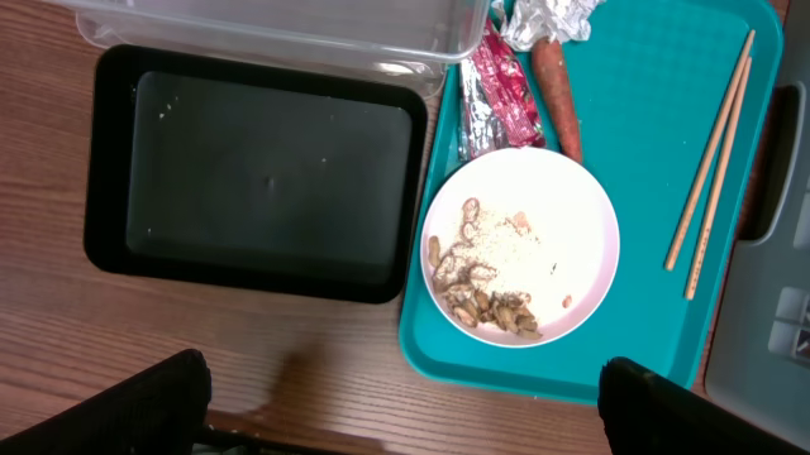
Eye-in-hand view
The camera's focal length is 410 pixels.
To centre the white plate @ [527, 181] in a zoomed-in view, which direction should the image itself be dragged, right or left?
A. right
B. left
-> B
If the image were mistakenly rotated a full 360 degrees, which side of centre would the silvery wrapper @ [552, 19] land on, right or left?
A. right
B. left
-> A
